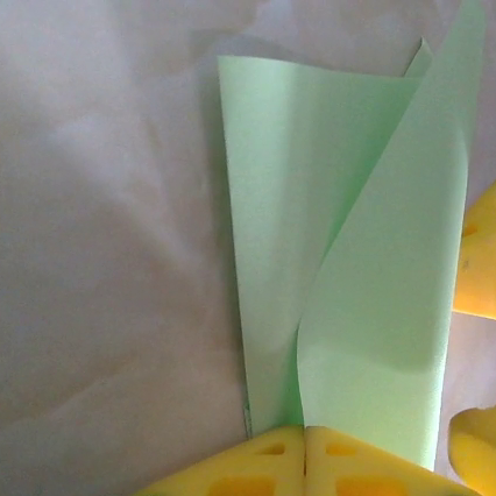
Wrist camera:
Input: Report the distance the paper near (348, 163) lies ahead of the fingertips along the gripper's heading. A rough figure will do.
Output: About 1 in
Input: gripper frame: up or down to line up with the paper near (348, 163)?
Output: Up
